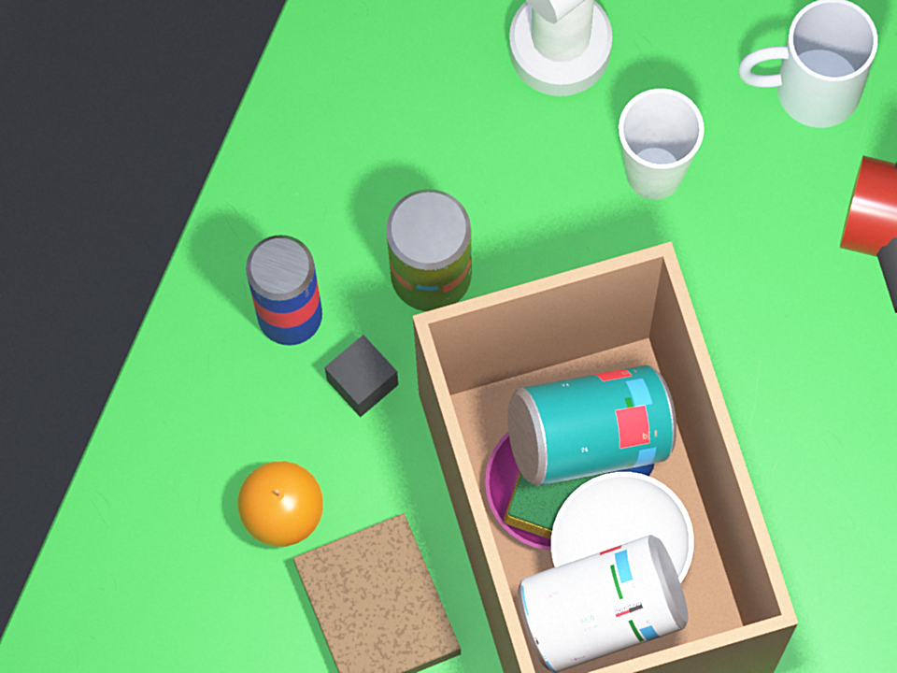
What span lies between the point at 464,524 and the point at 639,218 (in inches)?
12.63

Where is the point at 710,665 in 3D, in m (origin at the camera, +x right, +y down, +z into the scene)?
(0.193, 0.242, 2.328)

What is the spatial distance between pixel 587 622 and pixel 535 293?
245mm

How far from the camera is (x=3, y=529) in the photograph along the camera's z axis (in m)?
3.253

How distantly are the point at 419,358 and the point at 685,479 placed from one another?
10.23 inches

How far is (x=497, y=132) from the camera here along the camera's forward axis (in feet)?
8.550

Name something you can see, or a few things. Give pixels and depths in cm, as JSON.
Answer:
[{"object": "box", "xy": [377, 601], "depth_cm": 246.9}, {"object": "can", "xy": [591, 424], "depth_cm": 233.1}]

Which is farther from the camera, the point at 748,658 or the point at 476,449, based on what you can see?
the point at 476,449

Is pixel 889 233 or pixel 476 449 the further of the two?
pixel 476 449

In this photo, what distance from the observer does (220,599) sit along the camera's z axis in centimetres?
249.9

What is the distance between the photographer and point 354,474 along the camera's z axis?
252.6 centimetres

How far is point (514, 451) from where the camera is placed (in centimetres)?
238.0

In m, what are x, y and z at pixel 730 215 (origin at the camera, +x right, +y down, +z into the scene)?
(0.230, -0.099, 2.583)

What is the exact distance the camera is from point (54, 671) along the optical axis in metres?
2.484

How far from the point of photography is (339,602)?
2.469 metres

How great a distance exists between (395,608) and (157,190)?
997 mm

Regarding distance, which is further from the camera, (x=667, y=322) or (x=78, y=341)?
(x=78, y=341)

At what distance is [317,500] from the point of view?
8.110 ft
